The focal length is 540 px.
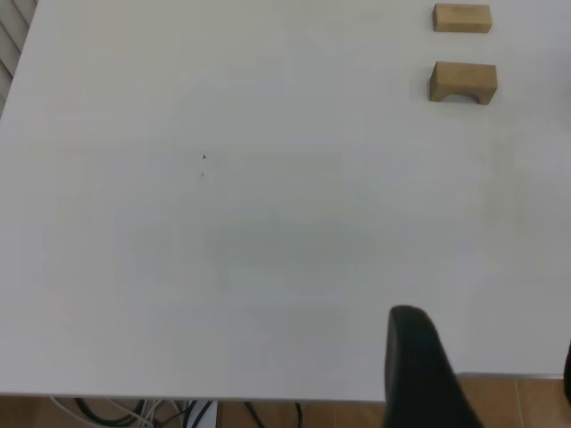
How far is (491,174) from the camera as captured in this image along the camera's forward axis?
0.54 meters

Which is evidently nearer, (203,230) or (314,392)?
(314,392)

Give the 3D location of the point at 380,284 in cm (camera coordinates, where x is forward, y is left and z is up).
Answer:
(49.3, -8.0, -5.8)

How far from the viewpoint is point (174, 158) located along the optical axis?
55.3 cm

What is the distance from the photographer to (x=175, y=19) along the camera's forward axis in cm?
63.6

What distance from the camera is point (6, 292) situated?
492mm

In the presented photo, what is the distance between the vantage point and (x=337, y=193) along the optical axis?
0.54 m

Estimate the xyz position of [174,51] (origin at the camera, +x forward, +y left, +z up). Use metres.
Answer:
(0.615, 0.131, 0.190)

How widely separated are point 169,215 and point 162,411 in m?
0.63

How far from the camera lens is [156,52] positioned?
24.19 inches

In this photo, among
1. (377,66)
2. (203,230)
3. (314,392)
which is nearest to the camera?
(314,392)

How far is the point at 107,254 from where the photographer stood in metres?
0.51

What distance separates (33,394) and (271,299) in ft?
0.69

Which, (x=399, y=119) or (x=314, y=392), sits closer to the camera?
(x=314, y=392)

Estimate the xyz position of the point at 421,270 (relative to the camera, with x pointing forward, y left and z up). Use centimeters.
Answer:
(49.8, -11.8, -4.6)

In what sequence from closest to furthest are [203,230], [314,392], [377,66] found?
1. [314,392]
2. [203,230]
3. [377,66]

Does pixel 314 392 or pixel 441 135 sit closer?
pixel 314 392

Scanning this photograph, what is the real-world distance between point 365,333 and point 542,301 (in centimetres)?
15.9

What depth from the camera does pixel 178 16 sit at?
63.9 cm

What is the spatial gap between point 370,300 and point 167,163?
242 mm

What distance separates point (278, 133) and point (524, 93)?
265 mm

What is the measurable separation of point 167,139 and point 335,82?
19.1 centimetres

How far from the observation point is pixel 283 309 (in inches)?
19.02
